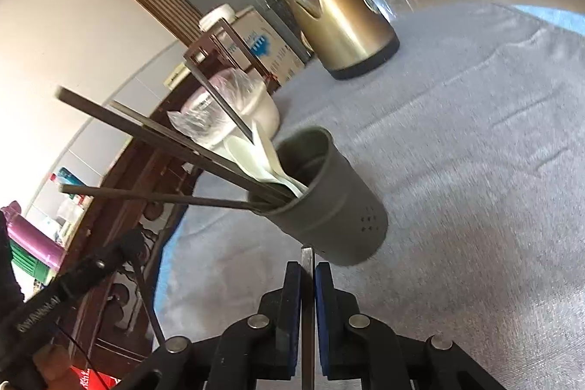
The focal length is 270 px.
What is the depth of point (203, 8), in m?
2.169
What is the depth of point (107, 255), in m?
0.137
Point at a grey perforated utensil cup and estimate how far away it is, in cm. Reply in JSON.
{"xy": [338, 217], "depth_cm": 18.4}
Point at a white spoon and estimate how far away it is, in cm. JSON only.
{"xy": [239, 148], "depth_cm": 19.1}
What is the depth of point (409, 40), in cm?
39.7
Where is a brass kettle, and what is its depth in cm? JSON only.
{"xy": [352, 39], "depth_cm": 37.3}
